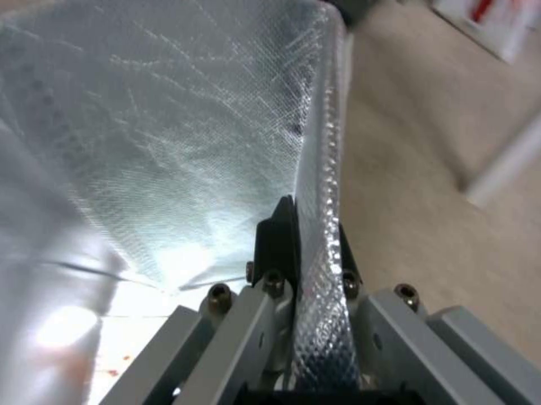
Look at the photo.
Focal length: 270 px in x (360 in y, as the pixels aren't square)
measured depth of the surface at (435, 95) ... 724 millimeters
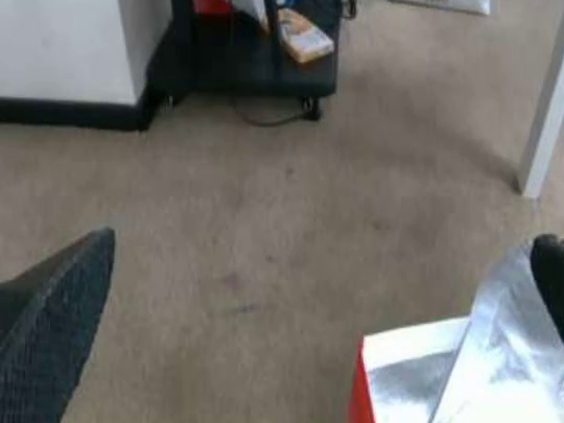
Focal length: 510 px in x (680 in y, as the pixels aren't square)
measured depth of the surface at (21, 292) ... 89 millimeters
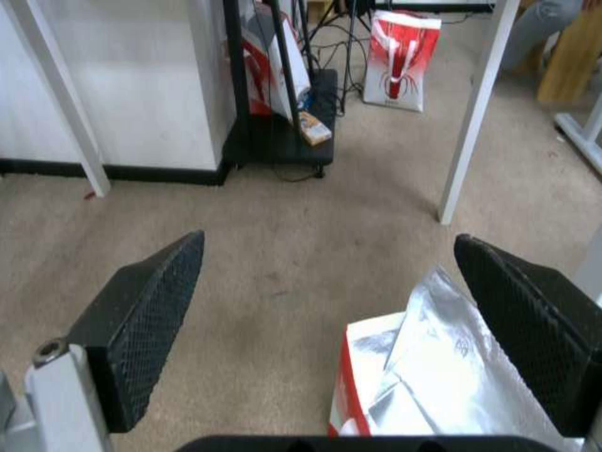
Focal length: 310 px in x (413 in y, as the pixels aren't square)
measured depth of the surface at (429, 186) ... 1121 millimeters
